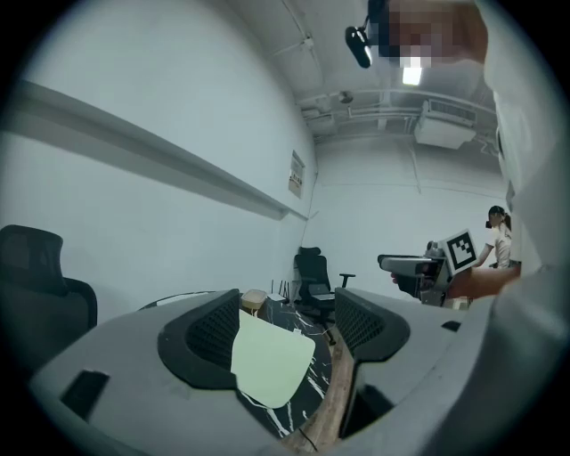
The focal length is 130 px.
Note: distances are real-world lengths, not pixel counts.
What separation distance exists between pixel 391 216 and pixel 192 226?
7.779 ft

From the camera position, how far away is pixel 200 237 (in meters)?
0.764

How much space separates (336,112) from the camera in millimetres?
1640

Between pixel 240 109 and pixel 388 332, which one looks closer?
pixel 388 332

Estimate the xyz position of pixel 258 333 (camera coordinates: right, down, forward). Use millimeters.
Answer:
(-112, 431, 451)

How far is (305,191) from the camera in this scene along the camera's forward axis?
2021 millimetres

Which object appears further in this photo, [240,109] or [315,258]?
[315,258]

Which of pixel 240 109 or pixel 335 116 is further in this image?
pixel 335 116

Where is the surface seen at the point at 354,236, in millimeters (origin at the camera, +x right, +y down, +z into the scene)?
(1044, 146, 1914)

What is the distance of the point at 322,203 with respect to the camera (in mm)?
2204

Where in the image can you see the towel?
(270, 363)

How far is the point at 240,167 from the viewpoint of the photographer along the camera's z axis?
0.843m

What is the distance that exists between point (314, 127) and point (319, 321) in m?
3.007

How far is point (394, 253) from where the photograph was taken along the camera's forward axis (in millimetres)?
1626

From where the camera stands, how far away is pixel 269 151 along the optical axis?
3.683 feet

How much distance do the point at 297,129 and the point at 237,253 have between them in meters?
1.787

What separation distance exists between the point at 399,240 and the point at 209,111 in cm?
249.5

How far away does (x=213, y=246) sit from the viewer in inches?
33.51
